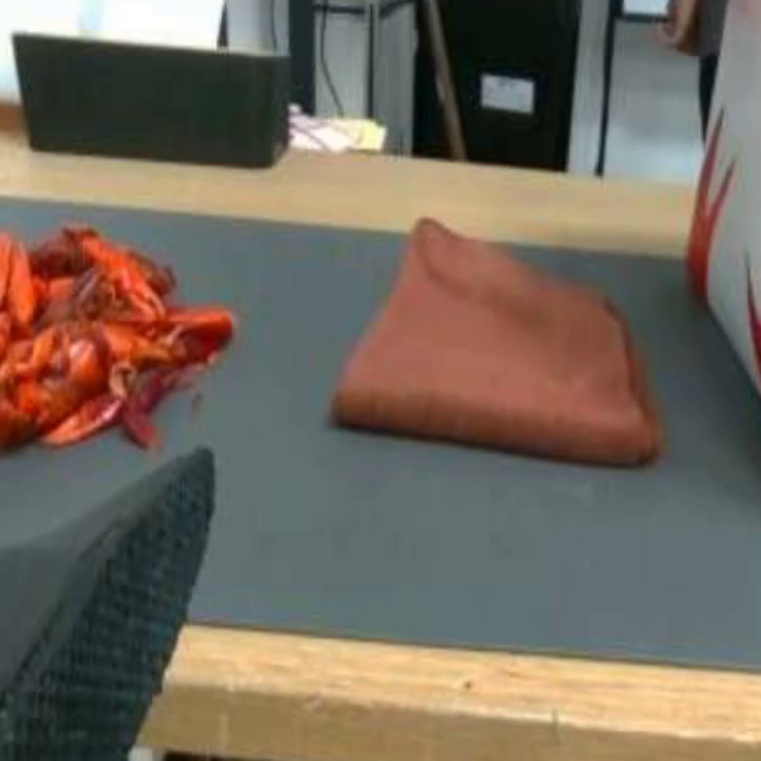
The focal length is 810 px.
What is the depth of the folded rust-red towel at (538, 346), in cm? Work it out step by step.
Real size ≈ 14.1 cm
Edges: (373, 321), (643, 363)
Size in pixels = √((643 − 373)² + (363 − 321)²) = 273 px
Depth = focal length × real size / size in pixels = 810 × 14.1 / 273 = 41.8 cm
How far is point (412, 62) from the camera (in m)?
2.641
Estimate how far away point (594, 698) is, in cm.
25.4
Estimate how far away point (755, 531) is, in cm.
33.2
